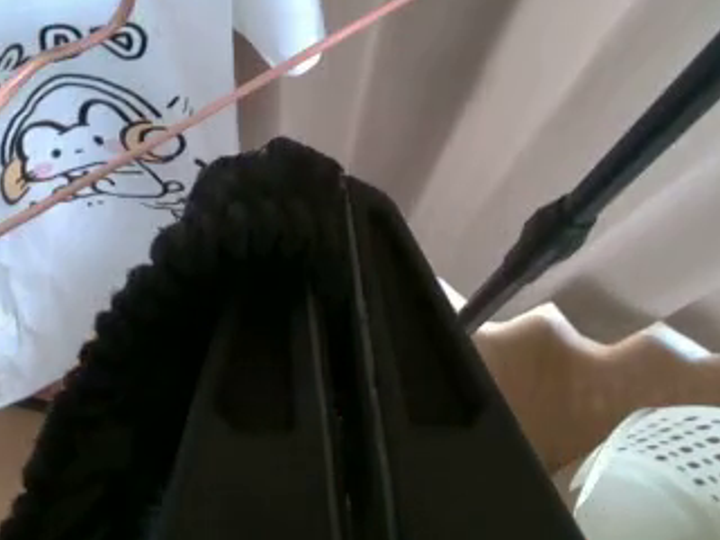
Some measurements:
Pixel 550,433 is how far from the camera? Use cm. 129
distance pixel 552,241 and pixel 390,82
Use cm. 36
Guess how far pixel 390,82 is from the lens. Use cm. 78
